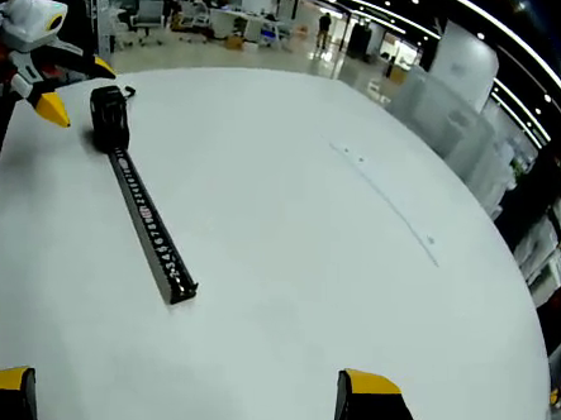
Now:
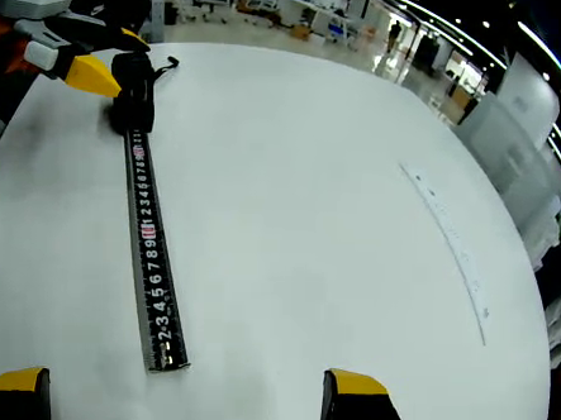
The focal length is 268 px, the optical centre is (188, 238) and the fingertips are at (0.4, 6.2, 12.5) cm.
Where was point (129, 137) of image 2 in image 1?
[113, 154]
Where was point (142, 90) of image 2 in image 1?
[119, 115]
